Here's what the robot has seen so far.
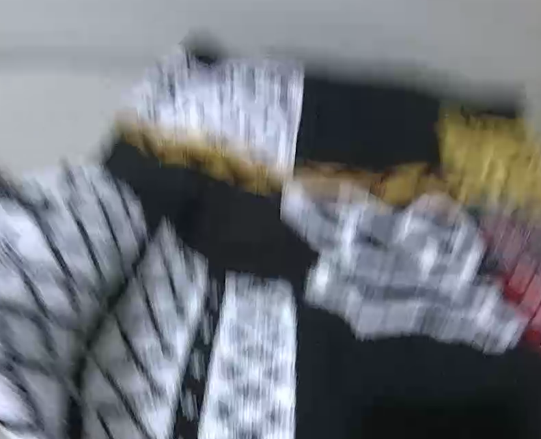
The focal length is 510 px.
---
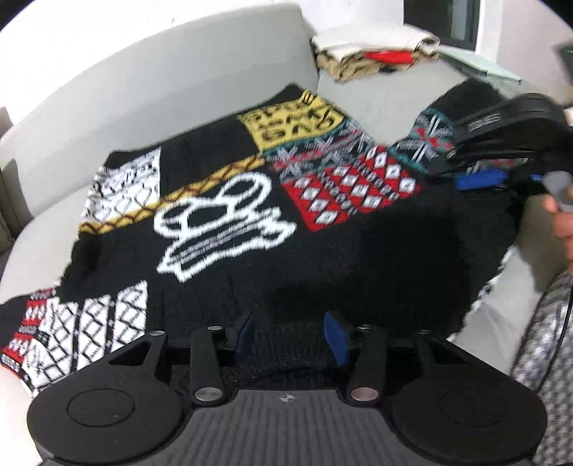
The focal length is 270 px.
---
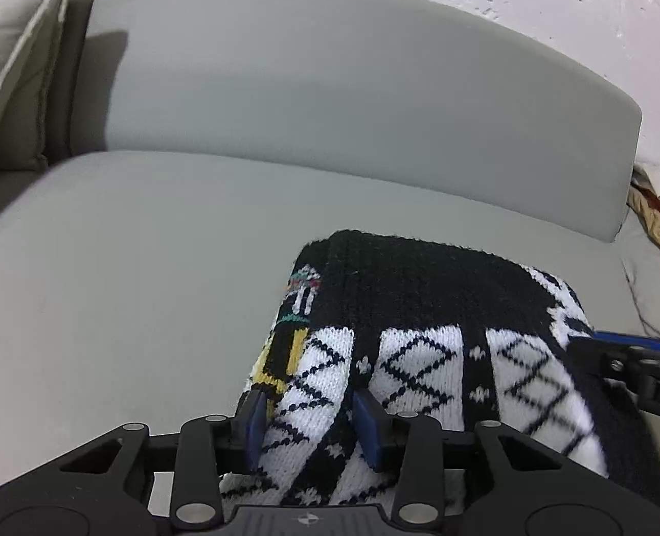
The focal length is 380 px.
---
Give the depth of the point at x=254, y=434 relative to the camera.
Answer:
Around 10.2 cm.
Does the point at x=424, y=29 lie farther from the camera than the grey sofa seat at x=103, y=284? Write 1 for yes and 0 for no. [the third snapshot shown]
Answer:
1
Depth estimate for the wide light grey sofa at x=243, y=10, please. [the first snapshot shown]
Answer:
It's about 57.3 cm away.
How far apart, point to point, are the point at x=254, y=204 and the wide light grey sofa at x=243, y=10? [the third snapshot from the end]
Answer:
That's roughly 31.0 cm.
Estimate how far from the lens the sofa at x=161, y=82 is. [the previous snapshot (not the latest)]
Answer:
That's 42.5 cm.
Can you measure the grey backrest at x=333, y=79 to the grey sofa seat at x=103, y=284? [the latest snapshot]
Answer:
The distance is about 37.6 cm.
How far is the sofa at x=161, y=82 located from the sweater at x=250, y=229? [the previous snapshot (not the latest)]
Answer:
About 41.4 cm.
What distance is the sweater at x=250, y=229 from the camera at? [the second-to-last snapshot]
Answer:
It's about 28.0 cm away.
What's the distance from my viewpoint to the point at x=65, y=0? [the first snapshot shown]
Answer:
Its depth is about 56.1 cm.
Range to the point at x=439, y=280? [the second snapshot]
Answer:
That's 19.6 cm.
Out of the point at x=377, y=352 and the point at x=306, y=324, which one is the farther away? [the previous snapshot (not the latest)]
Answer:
The farther one is the point at x=306, y=324.
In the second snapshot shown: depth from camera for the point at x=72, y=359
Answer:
Looks like 18.8 cm.
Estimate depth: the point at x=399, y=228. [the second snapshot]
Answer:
23.6 cm, roughly.
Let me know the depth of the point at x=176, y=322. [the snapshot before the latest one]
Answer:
Estimated at 21.5 cm.
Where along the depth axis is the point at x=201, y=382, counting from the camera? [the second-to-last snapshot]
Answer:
The depth is 6.3 cm.
